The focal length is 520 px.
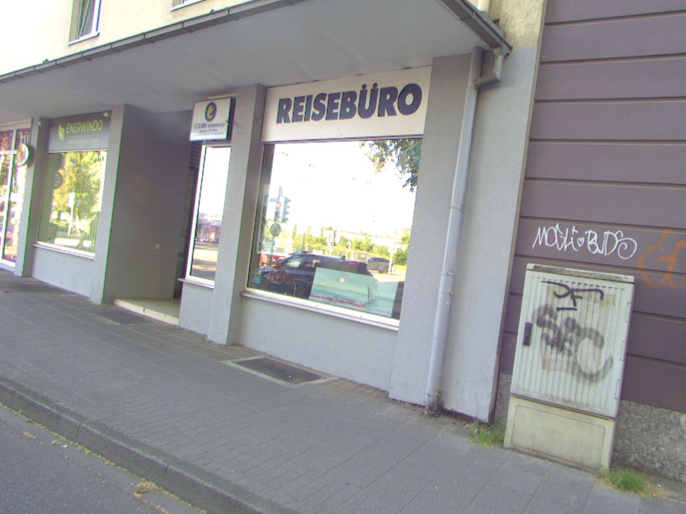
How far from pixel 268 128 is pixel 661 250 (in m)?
4.63

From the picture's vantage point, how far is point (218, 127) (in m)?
7.10

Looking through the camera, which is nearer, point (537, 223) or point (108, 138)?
point (537, 223)

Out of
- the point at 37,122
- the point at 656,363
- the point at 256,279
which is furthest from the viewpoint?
the point at 37,122

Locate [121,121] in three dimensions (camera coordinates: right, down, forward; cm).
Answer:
(-353, -209, 889)

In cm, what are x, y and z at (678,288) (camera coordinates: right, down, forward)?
(243, 22, 355)

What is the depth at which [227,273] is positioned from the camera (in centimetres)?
674

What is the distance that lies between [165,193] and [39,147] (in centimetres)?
368

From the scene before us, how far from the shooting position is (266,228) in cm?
664

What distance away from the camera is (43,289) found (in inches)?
400

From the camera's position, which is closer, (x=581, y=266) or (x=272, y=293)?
(x=581, y=266)

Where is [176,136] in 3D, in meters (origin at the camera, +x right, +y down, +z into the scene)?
(-2.88, -2.04, 9.57)

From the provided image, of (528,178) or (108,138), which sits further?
(108,138)

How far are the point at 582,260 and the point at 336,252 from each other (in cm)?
693

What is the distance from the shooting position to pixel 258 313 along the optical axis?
652 cm

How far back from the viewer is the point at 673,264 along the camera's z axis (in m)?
3.58

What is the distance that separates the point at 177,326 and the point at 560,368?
5610 millimetres

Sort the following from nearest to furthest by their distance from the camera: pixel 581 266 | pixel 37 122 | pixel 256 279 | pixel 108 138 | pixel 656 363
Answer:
pixel 656 363
pixel 581 266
pixel 256 279
pixel 108 138
pixel 37 122

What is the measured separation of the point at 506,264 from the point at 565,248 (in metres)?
0.47

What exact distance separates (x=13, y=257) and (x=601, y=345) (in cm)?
1237

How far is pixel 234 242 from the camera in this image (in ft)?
21.9

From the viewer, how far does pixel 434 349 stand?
4479mm

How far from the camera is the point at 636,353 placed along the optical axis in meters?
3.65
